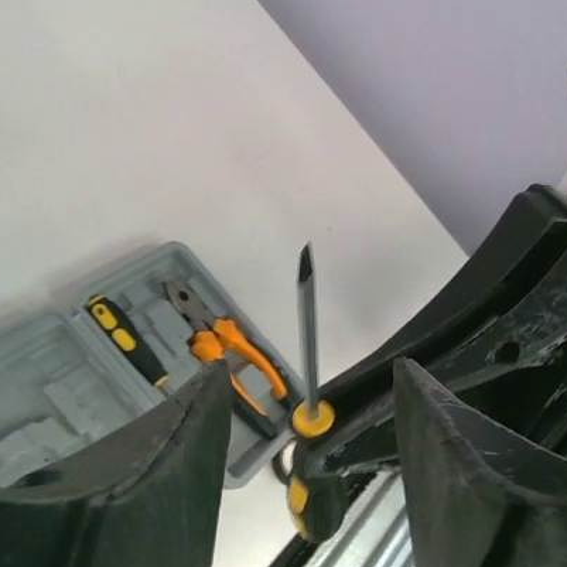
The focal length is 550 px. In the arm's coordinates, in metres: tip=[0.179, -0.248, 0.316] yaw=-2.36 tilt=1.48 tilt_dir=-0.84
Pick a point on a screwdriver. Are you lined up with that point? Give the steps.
Screwdriver: at (103, 310)
Going straight down, the gripper lands at: (77, 548)
Gap right in the picture ≈ -0.024 m (measured in the arm's xy plane; from this camera angle, the point appears right of the landing spot)
Gap up in the picture ≈ 0.166 m
Picture right, in the arm's axes = (cos(yaw), sin(yaw)) = (cos(-2.36), sin(-2.36)) = (-0.710, -0.704)
Picture up, in the arm's axes = (-sin(yaw), cos(yaw)) = (0.704, -0.710)
Move = gap right × picture right + gap up × picture up = -0.024 × (-0.710, -0.704) + 0.166 × (0.704, -0.710) = (0.134, -0.101) m
Target = tip + move = (0.179, -0.248) + (0.134, -0.101) = (0.313, -0.349) m
Length of the move = √(0.134² + (-0.101)²) = 0.168 m
Lined up (within 0.02 m)? 0.168 ≥ 0.02, so no
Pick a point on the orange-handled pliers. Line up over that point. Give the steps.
Orange-handled pliers: at (217, 335)
Going straight down, the gripper lands at: (77, 548)
Gap right in the picture ≈ 0.072 m
Gap up in the picture ≈ 0.176 m
Picture right, in the arm's axes = (cos(yaw), sin(yaw)) = (cos(-2.36), sin(-2.36)) = (-0.710, -0.704)
Picture up, in the arm's axes = (-sin(yaw), cos(yaw)) = (0.704, -0.710)
Move = gap right × picture right + gap up × picture up = 0.072 × (-0.710, -0.704) + 0.176 × (0.704, -0.710) = (0.073, -0.176) m
Target = tip + move = (0.179, -0.248) + (0.073, -0.176) = (0.252, -0.424) m
Length of the move = √(0.073² + (-0.176)²) = 0.191 m
Lined up already (within 0.02 m)? 0.191 ≥ 0.02, so no
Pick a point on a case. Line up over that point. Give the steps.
Case: at (37, 392)
Going straight down, the gripper lands at: (77, 548)
Gap right in the picture ≈ -0.052 m
Gap up in the picture ≈ 0.098 m
Picture right, in the arm's axes = (cos(yaw), sin(yaw)) = (cos(-2.36), sin(-2.36)) = (-0.710, -0.704)
Picture up, in the arm's axes = (-sin(yaw), cos(yaw)) = (0.704, -0.710)
Move = gap right × picture right + gap up × picture up = -0.052 × (-0.710, -0.704) + 0.098 × (0.704, -0.710) = (0.106, -0.033) m
Target = tip + move = (0.179, -0.248) + (0.106, -0.033) = (0.285, -0.281) m
Length of the move = √(0.106² + (-0.033)²) = 0.111 m
Lined up already (within 0.02 m)? 0.111 ≥ 0.02, so no
